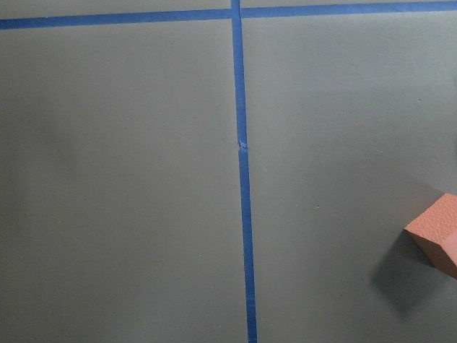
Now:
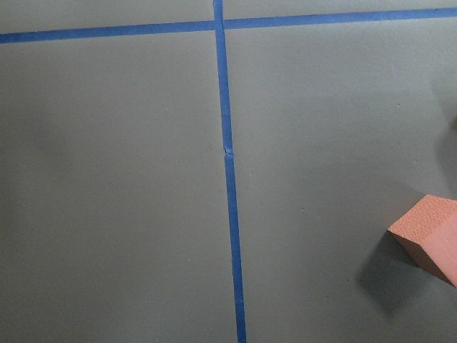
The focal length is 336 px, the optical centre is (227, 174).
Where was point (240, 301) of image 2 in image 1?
[252, 299]
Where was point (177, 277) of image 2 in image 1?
[188, 274]
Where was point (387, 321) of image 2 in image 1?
[401, 322]
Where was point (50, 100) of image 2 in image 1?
[60, 89]
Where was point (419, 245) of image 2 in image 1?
[439, 245]
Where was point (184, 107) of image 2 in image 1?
[198, 99]
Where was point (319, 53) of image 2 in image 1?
[339, 44]
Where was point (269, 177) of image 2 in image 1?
[284, 173]
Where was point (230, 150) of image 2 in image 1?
[245, 144]
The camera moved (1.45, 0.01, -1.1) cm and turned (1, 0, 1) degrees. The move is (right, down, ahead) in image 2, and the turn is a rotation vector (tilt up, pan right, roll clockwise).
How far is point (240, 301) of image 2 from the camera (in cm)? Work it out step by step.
Match in image 1: (252, 299)
Lens distortion: small
With the camera's turn undone = (252, 299) rotated by (-1, 0, -1) degrees = (254, 305)
Parallax in x = 254 - 240 = 14 px
Pixels from centre = 254 - 227 = 27 px
Depth = (focal length · move right - pixels from centre · move ahead) / parallax = (336 · 1.45 - 27 · (-1.1)) / 14 = (487.2 - (-29.7)) / 14 = 516.9 / 14 = 36.9 cm
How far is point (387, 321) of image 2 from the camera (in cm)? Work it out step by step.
Match in image 1: (401, 322)
Lens distortion: small
With the camera's turn undone = (401, 322) rotated by (-1, 0, -1) degrees = (405, 326)
Parallax in x = 405 - 387 = 18 px
Pixels from centre = 405 - 227 = 178 px
Depth = (focal length · move right - pixels from centre · move ahead) / parallax = (336 · 1.45 - 178 · (-1.1)) / 18 = (487.2 - (-195.8)) / 18 = 683 / 18 = 37.9 cm
